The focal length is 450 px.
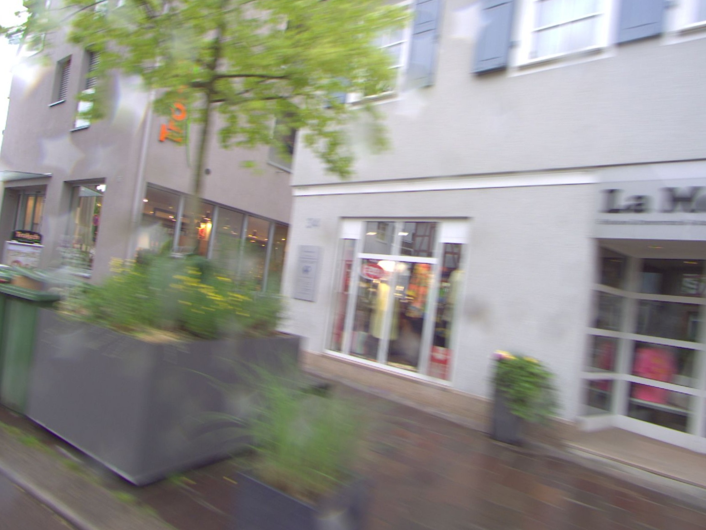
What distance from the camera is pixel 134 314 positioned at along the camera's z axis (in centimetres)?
310

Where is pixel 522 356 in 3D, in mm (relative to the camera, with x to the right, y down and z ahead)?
(1865, 972, 4913)

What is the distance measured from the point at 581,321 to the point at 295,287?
4.53 metres

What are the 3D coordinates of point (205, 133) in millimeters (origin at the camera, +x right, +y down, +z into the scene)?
(-1214, -1040, 3715)

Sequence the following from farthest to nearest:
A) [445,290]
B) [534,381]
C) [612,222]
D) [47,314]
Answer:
[445,290] > [612,222] > [534,381] > [47,314]

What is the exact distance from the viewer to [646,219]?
4.62 metres

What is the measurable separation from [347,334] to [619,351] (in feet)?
12.5

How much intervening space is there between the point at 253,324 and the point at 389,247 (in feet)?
22.6

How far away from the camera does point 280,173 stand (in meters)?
14.2

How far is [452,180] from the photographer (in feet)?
19.9

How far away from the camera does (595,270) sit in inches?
196

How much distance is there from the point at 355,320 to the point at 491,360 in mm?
3037

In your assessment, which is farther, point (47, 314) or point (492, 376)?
point (492, 376)

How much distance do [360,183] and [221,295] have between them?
4.21 m

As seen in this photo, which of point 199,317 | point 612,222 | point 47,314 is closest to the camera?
point 199,317

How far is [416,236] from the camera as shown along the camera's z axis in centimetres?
1076

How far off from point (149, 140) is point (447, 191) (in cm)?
806

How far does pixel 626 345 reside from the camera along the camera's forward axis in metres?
5.76

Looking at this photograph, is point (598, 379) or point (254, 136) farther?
point (598, 379)

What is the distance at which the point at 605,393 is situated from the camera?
6.00m

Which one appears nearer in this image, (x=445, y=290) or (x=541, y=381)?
(x=541, y=381)

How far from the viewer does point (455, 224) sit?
238 inches

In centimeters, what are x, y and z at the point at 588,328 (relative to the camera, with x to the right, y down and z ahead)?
(260, 67, 492)
